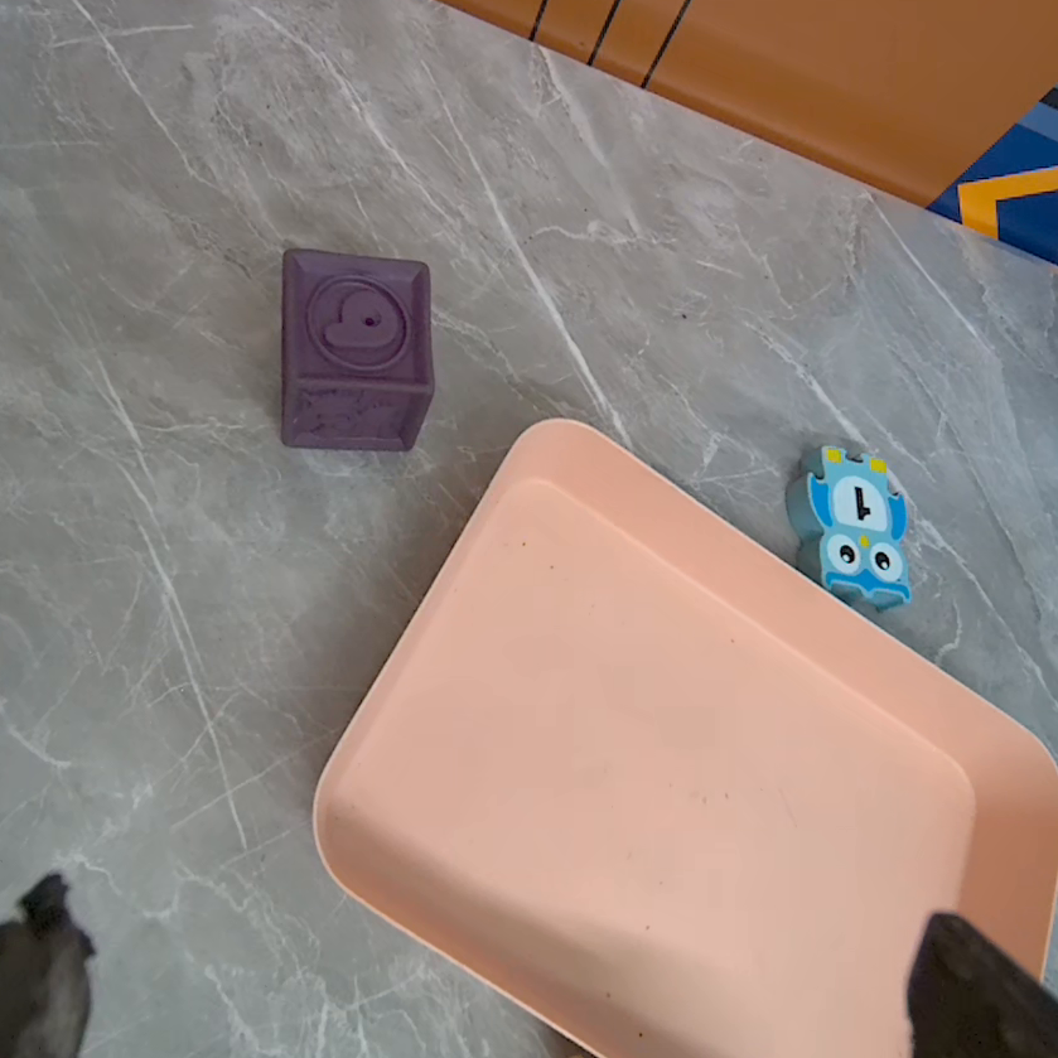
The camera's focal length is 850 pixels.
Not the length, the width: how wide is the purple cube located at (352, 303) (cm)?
About 5.5cm across.

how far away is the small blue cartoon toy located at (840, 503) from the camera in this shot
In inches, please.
I'd say 15.6in.

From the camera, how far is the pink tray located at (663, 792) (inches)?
I'd estimate 13.4in.

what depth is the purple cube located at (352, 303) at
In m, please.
Somewhere near 0.320m.

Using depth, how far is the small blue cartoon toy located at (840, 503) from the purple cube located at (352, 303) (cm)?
23.8cm

